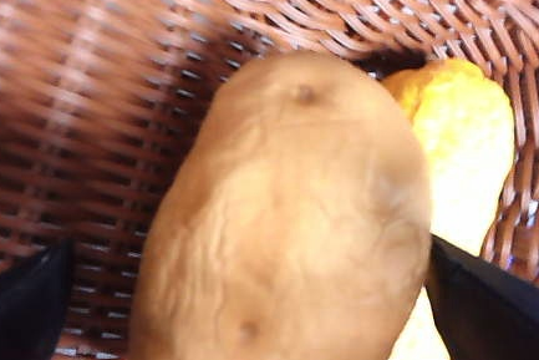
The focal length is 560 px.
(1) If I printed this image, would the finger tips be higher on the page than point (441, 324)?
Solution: yes
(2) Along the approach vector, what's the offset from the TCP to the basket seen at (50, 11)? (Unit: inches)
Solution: 1.4 inches
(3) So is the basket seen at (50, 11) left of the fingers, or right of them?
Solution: left
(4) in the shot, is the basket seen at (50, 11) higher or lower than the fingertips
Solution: higher
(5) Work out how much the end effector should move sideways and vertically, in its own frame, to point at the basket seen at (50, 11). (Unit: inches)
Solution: left 2.0 inches, up 2.0 inches
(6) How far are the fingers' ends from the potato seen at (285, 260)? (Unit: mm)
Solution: 34 millimetres
